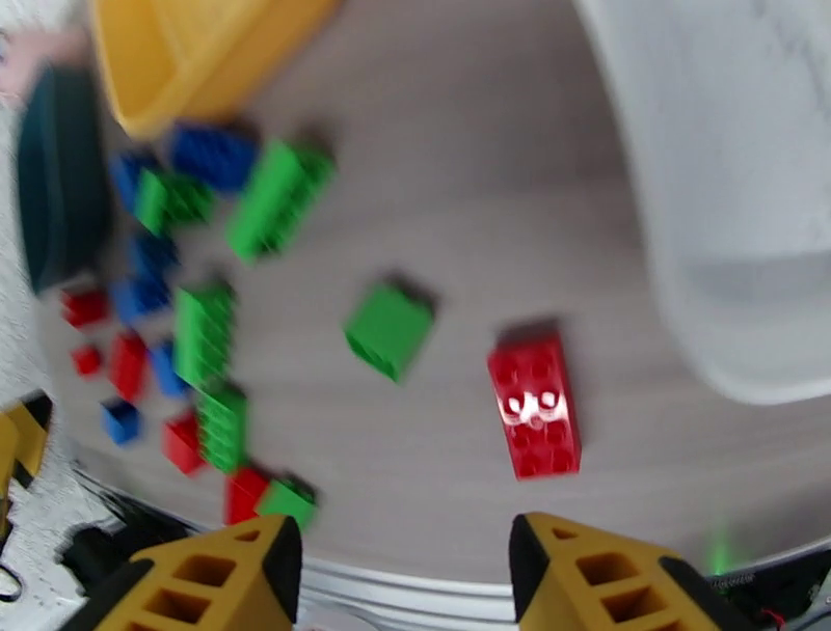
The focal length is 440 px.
- How far do I shift left or right to line up with the bright green studded brick located at column 387, row 329?
- Left: 1.3 cm
- Looking at this photo, what's the depth of the bright green studded brick located at column 387, row 329?
- 19.7 cm
